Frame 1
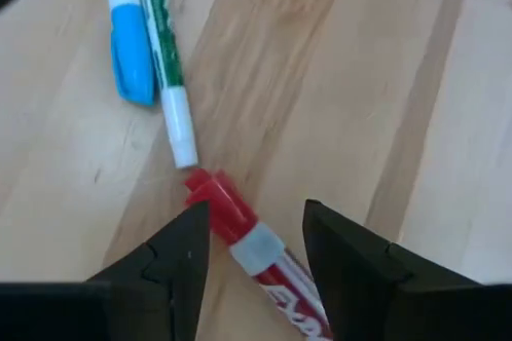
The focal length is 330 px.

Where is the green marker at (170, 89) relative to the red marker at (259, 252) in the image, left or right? Left
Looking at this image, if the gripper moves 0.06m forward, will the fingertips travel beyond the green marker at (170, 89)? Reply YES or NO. YES
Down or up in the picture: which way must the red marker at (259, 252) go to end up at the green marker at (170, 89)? Up
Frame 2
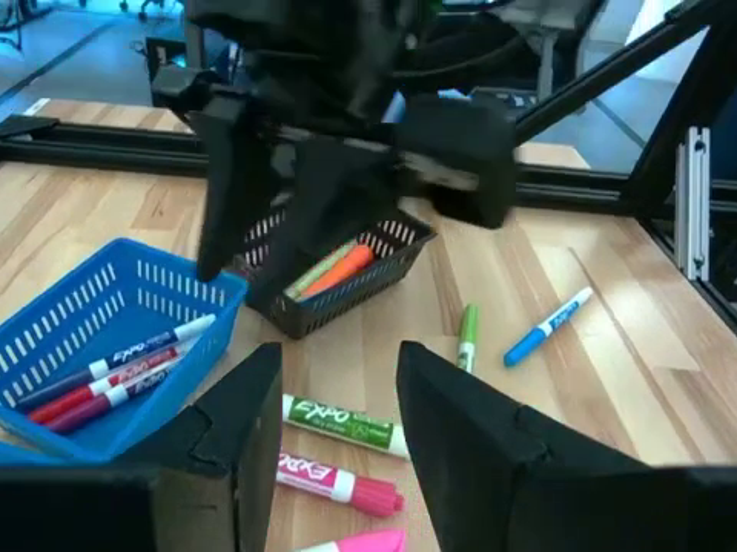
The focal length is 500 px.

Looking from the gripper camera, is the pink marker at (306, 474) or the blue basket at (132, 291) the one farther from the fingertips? The blue basket
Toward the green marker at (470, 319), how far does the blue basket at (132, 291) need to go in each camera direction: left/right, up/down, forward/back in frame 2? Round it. 0.26m right / 0.02m down / 0.01m forward
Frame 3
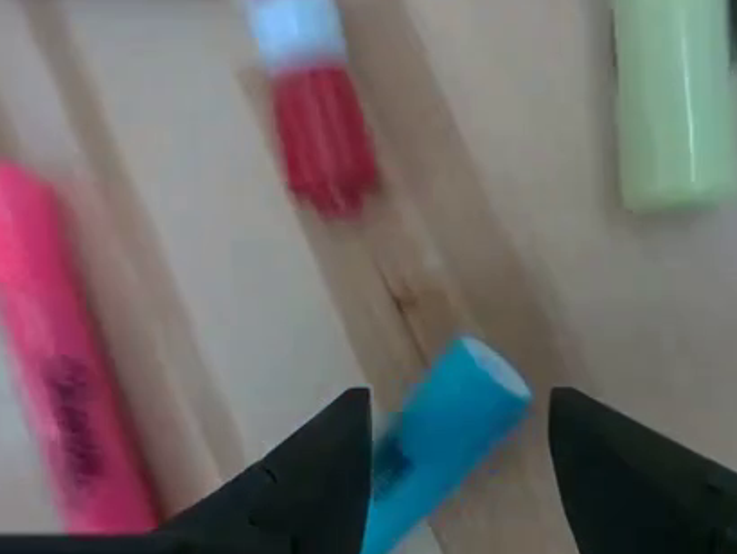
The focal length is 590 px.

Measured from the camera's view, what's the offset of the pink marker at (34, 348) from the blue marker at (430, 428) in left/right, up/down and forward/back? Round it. 0.09m left / 0.01m up / 0.02m forward
